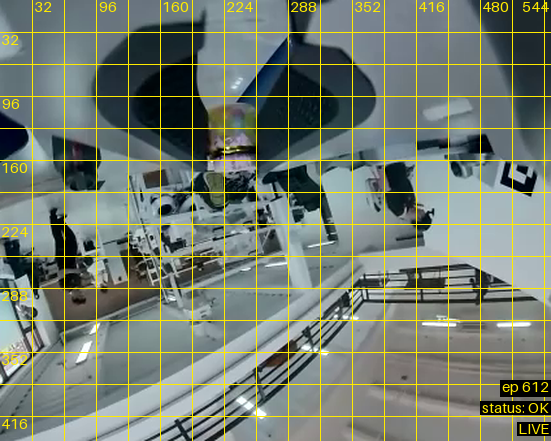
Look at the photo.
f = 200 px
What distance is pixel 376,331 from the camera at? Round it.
523 cm.
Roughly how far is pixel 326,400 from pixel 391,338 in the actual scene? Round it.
431 cm.
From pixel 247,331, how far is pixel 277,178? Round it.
211 cm.
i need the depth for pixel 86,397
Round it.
106 cm.
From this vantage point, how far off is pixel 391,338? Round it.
601 cm.
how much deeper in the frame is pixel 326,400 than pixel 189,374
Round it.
159 cm.
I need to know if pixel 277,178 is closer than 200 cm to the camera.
Nope.
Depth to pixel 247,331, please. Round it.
215 cm.
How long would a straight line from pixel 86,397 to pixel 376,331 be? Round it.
696 cm.
